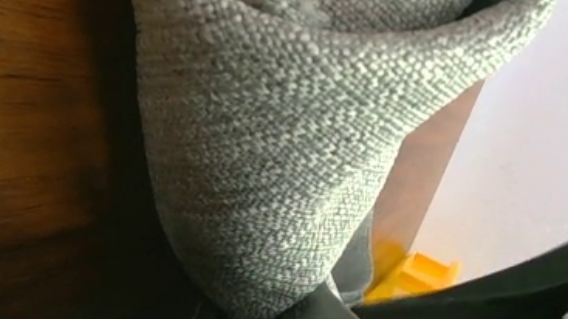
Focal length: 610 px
Relative to my gripper, is the curled napkin at (319, 2) on the left or the right?
right

